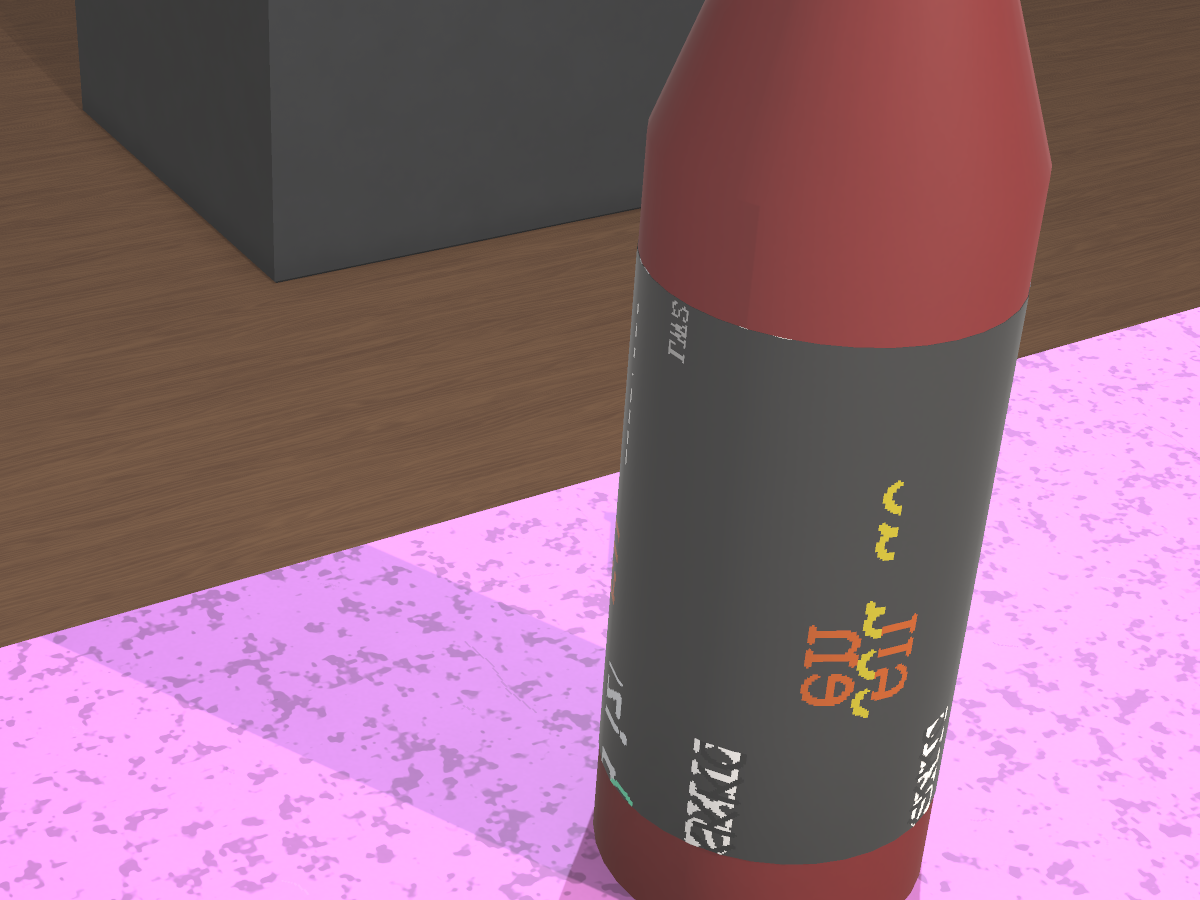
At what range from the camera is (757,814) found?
25.7 cm

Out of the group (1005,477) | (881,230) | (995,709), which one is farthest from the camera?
(1005,477)

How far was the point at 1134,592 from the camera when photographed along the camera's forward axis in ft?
1.150

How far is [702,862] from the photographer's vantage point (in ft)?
0.866

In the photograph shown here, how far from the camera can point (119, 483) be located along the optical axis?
1811 mm

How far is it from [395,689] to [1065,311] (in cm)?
203.3

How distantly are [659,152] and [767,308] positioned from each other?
0.075 ft

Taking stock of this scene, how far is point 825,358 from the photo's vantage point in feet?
0.734

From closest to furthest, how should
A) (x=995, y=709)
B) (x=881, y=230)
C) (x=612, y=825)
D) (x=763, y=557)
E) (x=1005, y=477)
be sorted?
(x=881, y=230) → (x=763, y=557) → (x=612, y=825) → (x=995, y=709) → (x=1005, y=477)

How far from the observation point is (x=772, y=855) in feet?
0.854

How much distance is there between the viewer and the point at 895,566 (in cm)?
23.9

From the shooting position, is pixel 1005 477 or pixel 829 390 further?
pixel 1005 477

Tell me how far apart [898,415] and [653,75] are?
2.168m

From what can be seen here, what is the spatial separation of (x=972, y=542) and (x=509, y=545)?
0.394 feet

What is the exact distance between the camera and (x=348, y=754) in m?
0.298

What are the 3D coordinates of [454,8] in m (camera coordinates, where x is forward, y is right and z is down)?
(2.156, -0.158, -0.480)

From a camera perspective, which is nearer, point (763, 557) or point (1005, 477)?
point (763, 557)

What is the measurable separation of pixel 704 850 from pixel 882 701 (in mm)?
33

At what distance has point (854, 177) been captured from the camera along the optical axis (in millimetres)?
214

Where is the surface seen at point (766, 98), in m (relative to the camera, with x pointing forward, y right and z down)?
(0.216, 0.018, -0.038)

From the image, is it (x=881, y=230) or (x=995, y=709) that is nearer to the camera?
(x=881, y=230)

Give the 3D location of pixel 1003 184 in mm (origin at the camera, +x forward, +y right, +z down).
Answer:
(220, 45, -29)

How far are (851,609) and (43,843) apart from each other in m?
0.120
